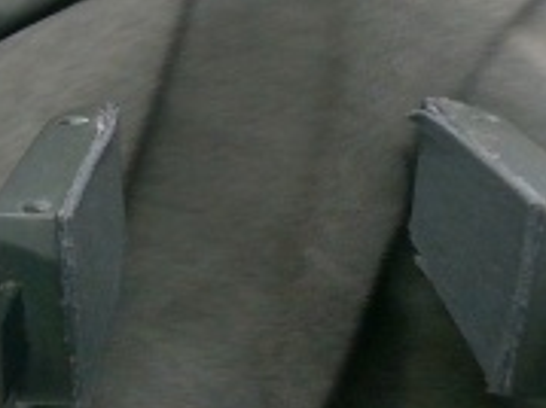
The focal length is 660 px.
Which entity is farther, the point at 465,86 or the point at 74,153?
the point at 465,86

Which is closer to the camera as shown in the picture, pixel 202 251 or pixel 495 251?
pixel 495 251

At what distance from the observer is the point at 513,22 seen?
0.151 metres

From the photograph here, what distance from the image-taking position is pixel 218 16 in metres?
0.165

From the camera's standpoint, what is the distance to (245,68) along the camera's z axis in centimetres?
16.2

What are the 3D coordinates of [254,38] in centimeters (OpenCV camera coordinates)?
(-0.5, -4.2, 16.3)

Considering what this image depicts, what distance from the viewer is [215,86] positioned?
162 millimetres

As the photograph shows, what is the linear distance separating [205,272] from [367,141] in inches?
1.75

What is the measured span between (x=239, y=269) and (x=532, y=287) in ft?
0.223

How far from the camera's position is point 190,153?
0.521 feet

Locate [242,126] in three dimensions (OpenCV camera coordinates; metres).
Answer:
(-0.008, -0.019, 0.159)

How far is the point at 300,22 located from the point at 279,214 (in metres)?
0.050

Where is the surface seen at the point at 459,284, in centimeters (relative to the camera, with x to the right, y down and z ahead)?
(2.8, 1.2, 10.6)

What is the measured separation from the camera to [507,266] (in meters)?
0.092

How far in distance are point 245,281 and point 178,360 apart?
0.073ft

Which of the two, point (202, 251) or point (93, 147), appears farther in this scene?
point (202, 251)

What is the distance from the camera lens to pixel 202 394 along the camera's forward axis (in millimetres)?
124

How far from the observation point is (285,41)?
163 millimetres

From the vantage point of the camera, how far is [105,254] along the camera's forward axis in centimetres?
9.7
